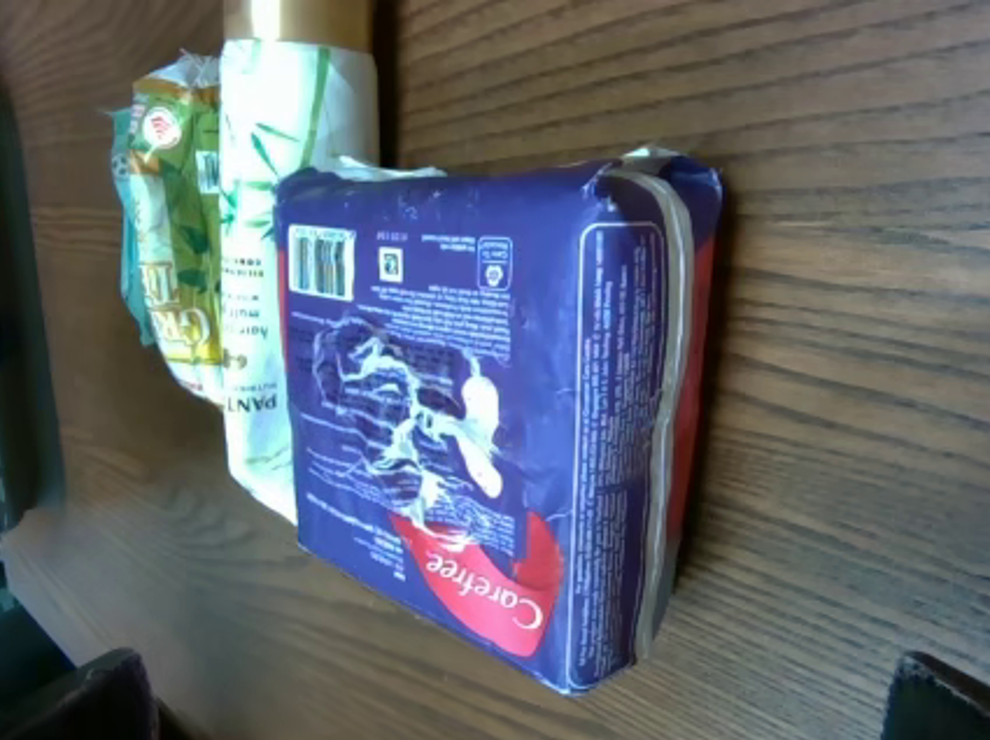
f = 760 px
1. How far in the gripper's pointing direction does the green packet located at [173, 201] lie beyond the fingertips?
222 mm
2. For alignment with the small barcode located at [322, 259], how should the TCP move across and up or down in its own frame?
53 mm to the left, 24 mm up
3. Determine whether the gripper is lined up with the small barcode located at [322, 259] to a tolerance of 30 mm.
no
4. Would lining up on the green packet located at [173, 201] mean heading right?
no
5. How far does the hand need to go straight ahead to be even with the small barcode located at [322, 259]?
133 mm
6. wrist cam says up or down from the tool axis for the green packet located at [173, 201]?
up
